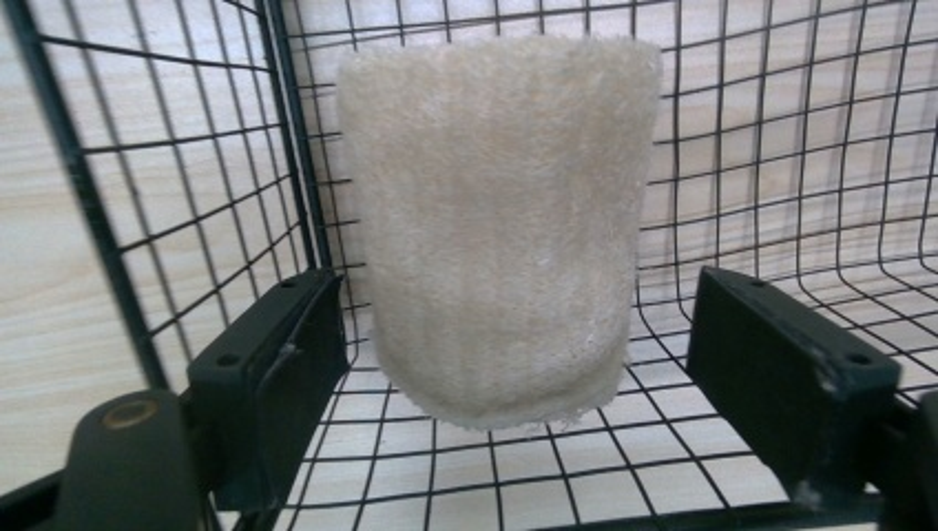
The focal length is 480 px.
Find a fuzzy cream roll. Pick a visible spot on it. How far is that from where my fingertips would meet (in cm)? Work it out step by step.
Where the fingertips would meet: at (510, 297), depth: about 11.4 cm
Fuzzy cream roll: at (496, 129), depth: about 7.6 cm
Forward = object depth - fingertip depth = 7.6 - 11.4 = -3.8 cm
Right of the fingertips: about -0.5 cm
Down from the fingertips: about -2.9 cm
Distance = sqrt(forward^2 + right^2 + down^2) = sqrt((-3.8)^2 + (-0.5)^2 + (-2.9)^2) = 4.8 cm
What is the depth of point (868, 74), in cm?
13.8
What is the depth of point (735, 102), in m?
0.140
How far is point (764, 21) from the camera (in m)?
0.133
